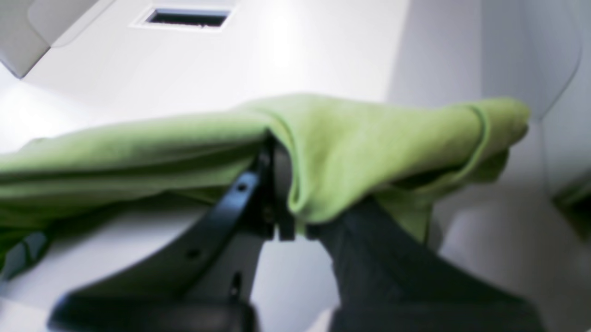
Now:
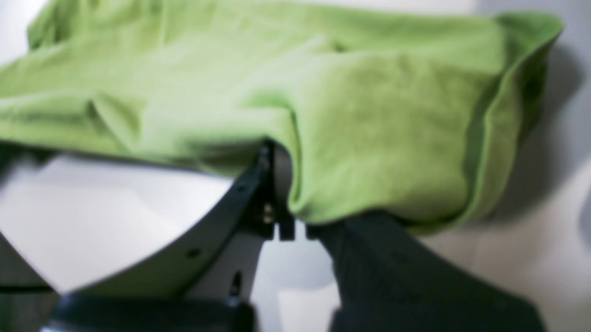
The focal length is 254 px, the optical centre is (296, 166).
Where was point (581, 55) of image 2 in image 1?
[448, 249]
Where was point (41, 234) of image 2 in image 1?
out of view
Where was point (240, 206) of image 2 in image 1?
on the gripper
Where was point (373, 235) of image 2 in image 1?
on the gripper
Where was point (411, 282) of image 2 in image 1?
on the gripper
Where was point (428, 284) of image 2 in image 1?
on the gripper
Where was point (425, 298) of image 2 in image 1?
on the gripper
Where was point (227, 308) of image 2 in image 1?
on the gripper
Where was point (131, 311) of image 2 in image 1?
on the gripper
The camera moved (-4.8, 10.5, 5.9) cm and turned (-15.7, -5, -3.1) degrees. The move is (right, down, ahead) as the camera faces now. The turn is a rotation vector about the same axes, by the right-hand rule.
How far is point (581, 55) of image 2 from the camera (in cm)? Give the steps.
Match in image 1: (448, 249)
Lens distortion: too large to triangulate
Depth by eye ≈ 18.5 cm
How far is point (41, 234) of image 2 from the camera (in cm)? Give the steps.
Match in image 1: out of view, so can't triangulate
Depth by eye ≈ 24.8 cm
